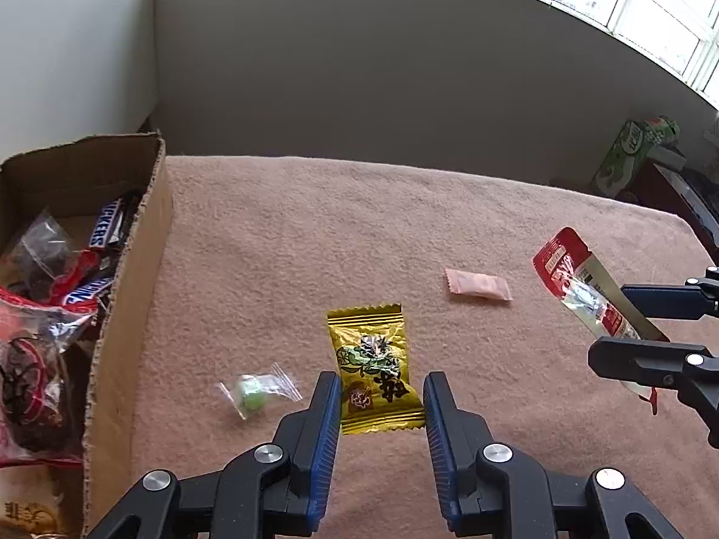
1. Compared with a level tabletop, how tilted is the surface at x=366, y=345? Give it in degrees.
10
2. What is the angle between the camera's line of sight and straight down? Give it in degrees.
42
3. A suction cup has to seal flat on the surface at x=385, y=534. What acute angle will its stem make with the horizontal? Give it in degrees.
90
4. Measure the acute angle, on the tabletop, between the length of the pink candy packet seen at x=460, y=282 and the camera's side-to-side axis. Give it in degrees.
1
